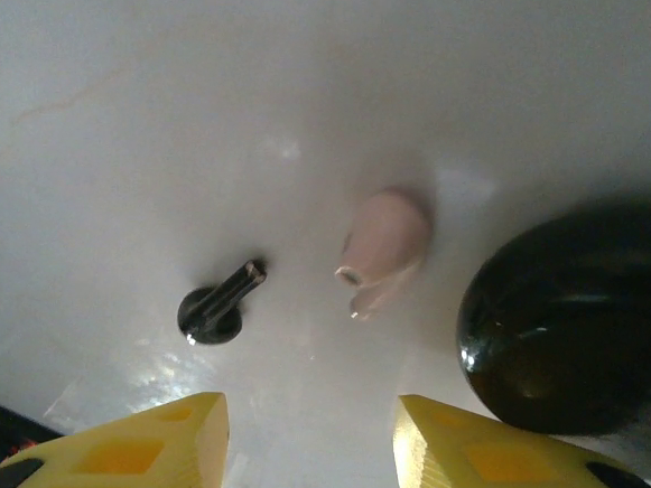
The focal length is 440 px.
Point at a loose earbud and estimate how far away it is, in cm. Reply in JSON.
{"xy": [216, 307], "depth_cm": 10.5}
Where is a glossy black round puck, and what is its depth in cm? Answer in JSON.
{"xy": [566, 324], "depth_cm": 5.7}
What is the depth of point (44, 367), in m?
0.219
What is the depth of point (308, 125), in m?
0.073
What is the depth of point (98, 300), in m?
0.145
